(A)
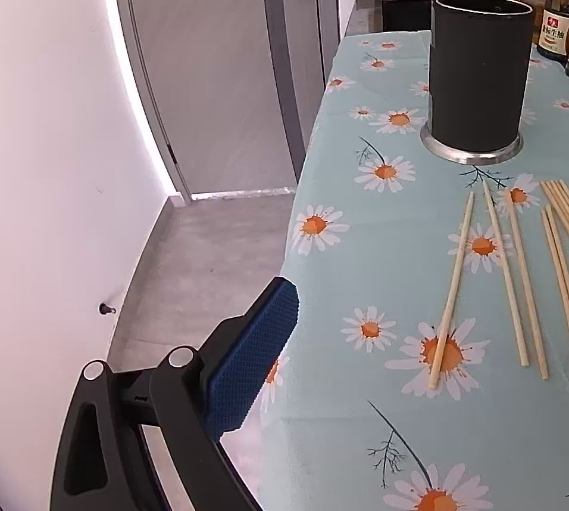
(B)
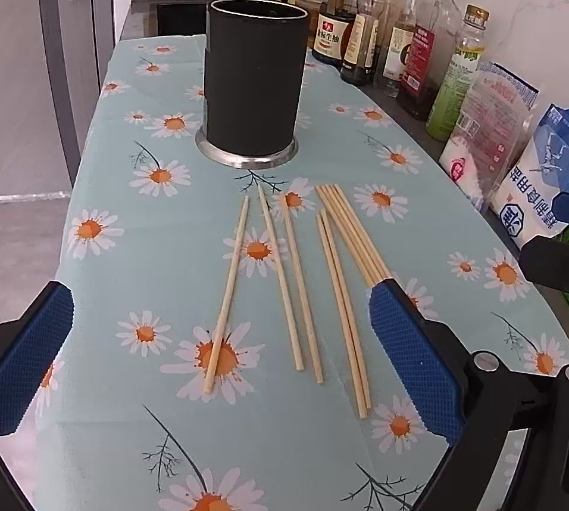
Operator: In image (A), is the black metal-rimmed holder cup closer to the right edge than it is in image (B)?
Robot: yes
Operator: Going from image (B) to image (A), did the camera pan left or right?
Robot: left
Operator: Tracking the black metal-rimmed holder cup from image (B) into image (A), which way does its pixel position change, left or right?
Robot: right
